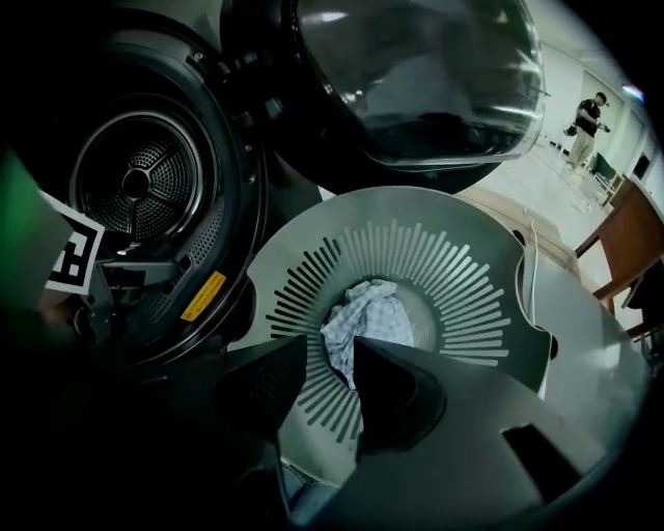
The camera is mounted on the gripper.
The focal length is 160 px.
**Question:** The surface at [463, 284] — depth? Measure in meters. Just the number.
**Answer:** 0.217

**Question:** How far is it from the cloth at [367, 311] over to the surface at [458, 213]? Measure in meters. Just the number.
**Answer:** 0.224

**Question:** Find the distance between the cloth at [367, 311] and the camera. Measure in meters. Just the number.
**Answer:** 0.290

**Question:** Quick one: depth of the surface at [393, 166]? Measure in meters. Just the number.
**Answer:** 0.147

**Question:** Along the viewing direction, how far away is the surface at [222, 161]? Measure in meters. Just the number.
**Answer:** 0.160

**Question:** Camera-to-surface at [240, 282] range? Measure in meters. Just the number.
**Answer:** 0.244

